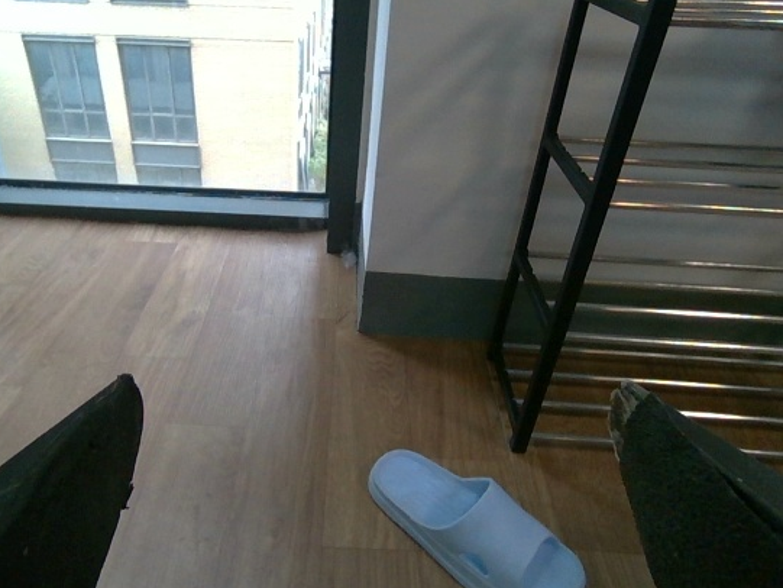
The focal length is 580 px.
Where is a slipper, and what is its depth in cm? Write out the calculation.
Position in the image: (472, 527)
Edge pixels: (444, 567), (508, 496)
Span in pixels = √((508 − 444)² + (567 − 496)²) = 96 px
Actual span ≈ 9.8 cm
Distance = focal length × actual span / span in pixels = 580 × 9.8 / 96 = 59.2 cm
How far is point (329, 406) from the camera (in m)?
0.786
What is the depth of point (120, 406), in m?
0.090
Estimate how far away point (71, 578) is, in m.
0.079
